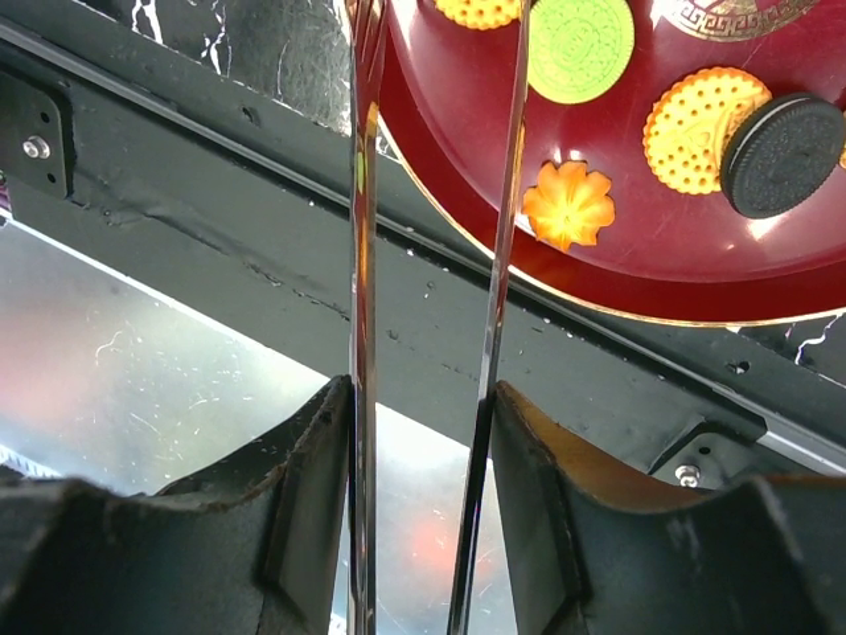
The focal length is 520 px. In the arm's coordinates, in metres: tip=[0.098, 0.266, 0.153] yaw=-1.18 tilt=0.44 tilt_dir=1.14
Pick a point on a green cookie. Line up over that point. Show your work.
Green cookie: pixel (582, 48)
Where the gripper would land: (503, 232)
Error right in the picture ≈ 0.026 m
Error up in the picture ≈ 0.080 m
Picture right, in the arm's axes = (cos(yaw), sin(yaw)) = (cos(-1.18), sin(-1.18)) = (0.381, -0.925)
Picture up, in the arm's axes = (-sin(yaw), cos(yaw)) = (0.925, 0.381)
Move = error right × picture right + error up × picture up = 0.026 × (0.381, -0.925) + 0.080 × (0.925, 0.381) = (0.084, 0.006) m
Goal = tip + move = (0.098, 0.266) + (0.084, 0.006) = (0.182, 0.272) m
Distance to move = √(0.084² + 0.006²) = 0.084 m
Lined up already (within 0.02 m)? 0.084 ≥ 0.02, so no
